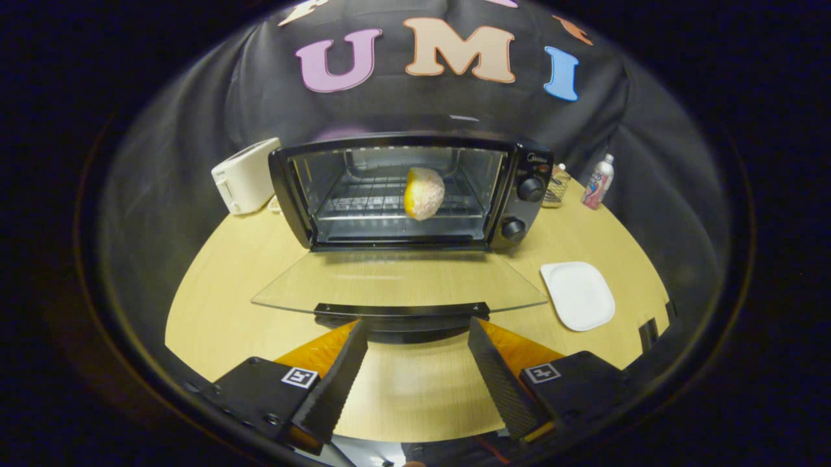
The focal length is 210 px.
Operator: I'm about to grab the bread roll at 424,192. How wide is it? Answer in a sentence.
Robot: The width of the bread roll at 424,192 is 5 centimetres.
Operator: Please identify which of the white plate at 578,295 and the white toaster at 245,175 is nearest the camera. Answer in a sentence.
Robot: Of the white plate at 578,295 and the white toaster at 245,175, the one in front from the camera's view is the white plate.
